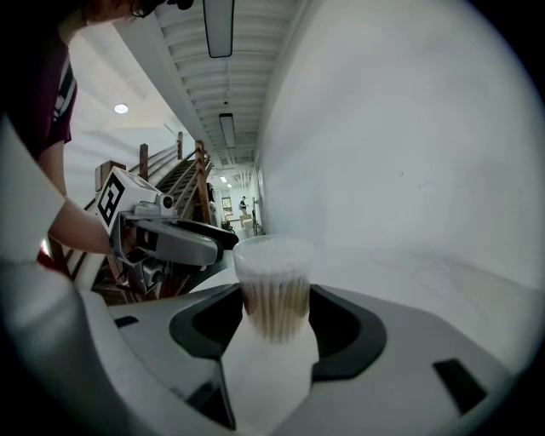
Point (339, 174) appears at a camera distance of 0.6 metres.
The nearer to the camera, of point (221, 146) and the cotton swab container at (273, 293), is the cotton swab container at (273, 293).
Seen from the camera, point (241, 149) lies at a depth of 3.3 metres.
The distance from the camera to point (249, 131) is 2.5 metres.
